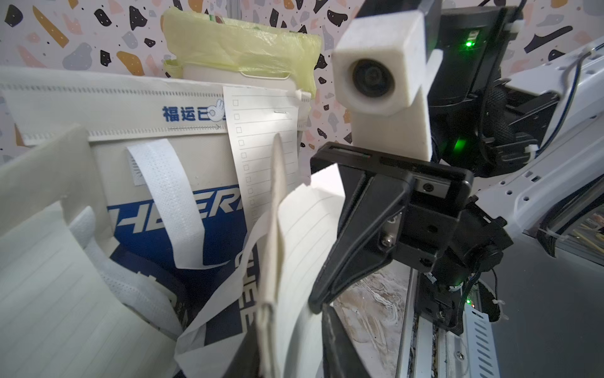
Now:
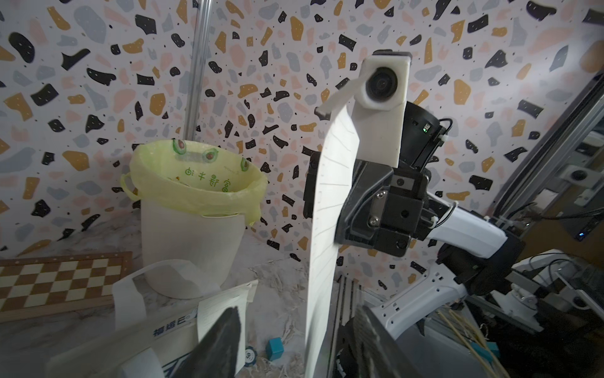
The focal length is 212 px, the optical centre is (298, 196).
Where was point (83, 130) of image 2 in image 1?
[128, 27]
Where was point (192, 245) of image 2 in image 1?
hidden
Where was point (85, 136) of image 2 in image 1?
[132, 34]
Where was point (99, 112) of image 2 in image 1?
[139, 4]
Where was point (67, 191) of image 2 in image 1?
hidden
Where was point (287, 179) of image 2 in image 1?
hidden
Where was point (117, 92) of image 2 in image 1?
out of view
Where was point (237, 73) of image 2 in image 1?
out of view
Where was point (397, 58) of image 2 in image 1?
moved
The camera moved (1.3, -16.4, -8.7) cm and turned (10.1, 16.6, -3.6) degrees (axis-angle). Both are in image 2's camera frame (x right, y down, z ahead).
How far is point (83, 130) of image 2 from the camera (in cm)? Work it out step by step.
Match in image 1: (128, 27)
Lens distortion: small, but non-square pixels can throw off triangulation
Depth by eye ≈ 50.2 cm
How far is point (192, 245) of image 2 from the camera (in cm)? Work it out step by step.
Match in image 1: hidden, so can't triangulate
Depth by eye ≈ 44.1 cm
